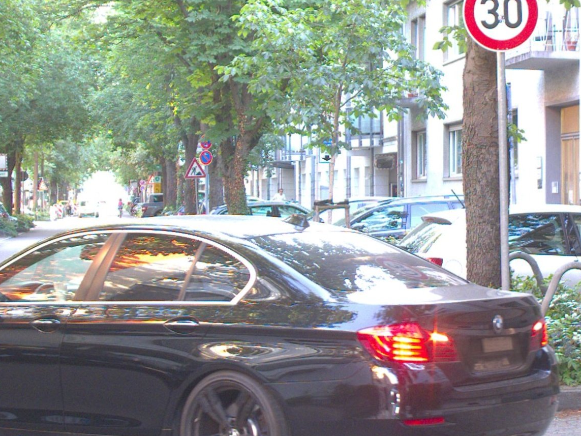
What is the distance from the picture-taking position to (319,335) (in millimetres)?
8873

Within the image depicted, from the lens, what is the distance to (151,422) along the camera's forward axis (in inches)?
360

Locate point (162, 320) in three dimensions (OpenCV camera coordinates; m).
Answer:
(-0.68, 0.54, 9.21)

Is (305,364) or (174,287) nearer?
(305,364)

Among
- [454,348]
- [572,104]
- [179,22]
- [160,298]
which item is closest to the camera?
[454,348]

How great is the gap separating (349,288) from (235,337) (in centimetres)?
96

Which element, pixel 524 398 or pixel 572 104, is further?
pixel 572 104

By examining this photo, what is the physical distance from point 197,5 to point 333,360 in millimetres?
31347

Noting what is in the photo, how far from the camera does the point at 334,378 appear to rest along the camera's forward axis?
334 inches

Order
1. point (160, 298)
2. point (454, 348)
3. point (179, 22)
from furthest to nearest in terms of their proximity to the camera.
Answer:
point (179, 22) > point (160, 298) > point (454, 348)

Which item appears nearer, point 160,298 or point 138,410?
point 138,410

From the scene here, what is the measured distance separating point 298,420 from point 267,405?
0.17m

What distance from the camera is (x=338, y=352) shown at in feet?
27.6

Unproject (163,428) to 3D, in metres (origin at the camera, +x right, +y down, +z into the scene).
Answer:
(-0.65, 1.08, 9.03)

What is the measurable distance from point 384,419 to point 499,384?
0.82 meters

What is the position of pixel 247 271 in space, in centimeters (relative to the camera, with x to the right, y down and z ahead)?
(-22, 27, 887)

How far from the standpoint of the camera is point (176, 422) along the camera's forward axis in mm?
8955

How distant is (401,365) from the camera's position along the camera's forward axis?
8417mm

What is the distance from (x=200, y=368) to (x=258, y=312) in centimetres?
41

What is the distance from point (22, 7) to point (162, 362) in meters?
33.8

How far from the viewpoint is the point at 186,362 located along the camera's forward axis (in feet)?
29.8

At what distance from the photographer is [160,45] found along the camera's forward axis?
158ft

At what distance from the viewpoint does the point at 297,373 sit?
856 cm
